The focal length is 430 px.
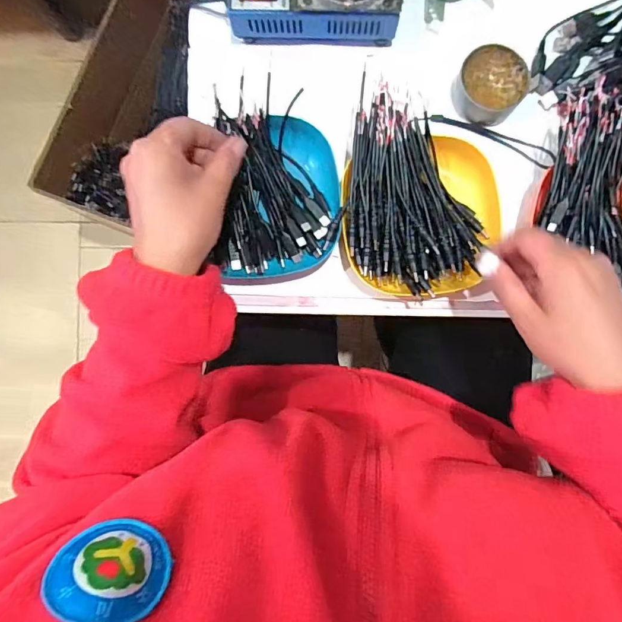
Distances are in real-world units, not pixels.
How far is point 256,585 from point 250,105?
0.350 m

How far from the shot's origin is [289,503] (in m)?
0.231

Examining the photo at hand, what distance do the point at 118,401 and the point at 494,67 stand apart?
0.424m

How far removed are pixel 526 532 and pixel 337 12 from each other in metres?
0.427

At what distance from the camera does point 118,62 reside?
2.471 ft

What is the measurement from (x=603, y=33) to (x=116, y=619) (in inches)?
22.17

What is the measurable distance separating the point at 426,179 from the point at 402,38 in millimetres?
152

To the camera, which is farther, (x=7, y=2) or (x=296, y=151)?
(x=7, y=2)

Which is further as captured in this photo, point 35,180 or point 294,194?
point 35,180

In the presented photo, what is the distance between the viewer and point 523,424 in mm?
305

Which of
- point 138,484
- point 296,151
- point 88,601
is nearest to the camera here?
point 88,601

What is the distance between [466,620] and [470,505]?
75mm

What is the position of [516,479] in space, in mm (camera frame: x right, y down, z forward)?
(150, 123, 302)

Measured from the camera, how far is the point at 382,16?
37.8 cm

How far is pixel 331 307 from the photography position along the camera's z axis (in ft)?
1.315

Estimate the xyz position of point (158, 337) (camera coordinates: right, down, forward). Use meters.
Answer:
(-0.100, 0.018, 0.293)

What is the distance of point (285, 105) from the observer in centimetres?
37.4

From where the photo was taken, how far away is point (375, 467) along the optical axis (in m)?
0.274

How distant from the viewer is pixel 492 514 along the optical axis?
0.844 feet

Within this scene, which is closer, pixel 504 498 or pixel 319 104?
pixel 504 498

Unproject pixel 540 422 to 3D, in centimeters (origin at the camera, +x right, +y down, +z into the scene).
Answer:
(16.3, 7.9, 29.3)

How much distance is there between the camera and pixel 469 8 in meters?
0.409

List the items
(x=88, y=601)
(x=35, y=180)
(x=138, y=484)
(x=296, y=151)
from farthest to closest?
(x=35, y=180) > (x=296, y=151) > (x=138, y=484) > (x=88, y=601)
